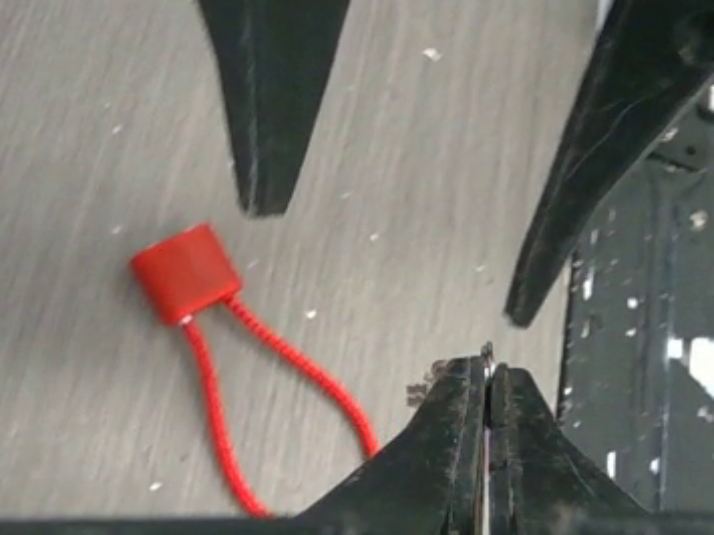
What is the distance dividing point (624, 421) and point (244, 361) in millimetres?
193

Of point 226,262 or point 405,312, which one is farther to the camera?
point 405,312

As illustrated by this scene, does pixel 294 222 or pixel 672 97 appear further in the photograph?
pixel 294 222

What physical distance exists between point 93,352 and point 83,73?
0.121 m

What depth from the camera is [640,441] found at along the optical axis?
0.428 metres

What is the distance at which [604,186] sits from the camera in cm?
14.3

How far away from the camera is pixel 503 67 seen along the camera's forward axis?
47.2cm

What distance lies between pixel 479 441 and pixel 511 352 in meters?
0.322

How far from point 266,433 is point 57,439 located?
0.078m

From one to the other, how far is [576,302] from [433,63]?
14.6cm

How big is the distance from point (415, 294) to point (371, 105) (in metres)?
0.098

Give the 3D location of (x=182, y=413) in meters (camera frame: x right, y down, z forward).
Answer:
(-0.068, 0.058, 0.361)

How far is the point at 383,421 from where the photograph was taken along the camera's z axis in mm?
387

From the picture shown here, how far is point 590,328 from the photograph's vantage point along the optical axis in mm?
439

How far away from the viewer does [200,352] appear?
361 millimetres

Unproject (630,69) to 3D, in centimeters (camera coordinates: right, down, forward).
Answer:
(4.1, -3.0, 12.5)

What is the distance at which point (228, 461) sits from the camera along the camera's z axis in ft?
1.162

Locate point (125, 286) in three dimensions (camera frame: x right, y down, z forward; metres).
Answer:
(-0.091, 0.008, 0.368)

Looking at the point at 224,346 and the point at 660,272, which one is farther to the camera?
the point at 660,272

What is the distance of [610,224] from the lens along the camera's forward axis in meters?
0.462

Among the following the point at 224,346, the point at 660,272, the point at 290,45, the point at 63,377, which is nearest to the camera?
the point at 290,45

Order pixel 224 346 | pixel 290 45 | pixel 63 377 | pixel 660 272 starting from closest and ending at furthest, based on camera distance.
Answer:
pixel 290 45 < pixel 63 377 < pixel 224 346 < pixel 660 272

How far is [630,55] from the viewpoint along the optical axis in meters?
0.123
